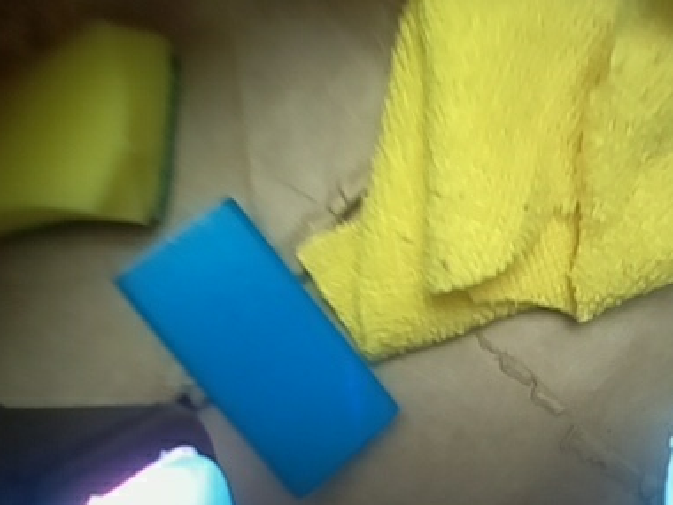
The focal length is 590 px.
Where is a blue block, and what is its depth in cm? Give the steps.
Pixel: (215, 289)
Opposite edges: (171, 237), (349, 458)
Size in the image = √((349 - 171)² + (458 - 237)²) = 284 px
Real size ≈ 5.9 cm
Depth = focal length · real size / size in the image = 590 · 5.9 / 284 = 12.3 cm
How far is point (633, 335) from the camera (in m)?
0.14
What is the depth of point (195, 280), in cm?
11.9
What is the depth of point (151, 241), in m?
0.14
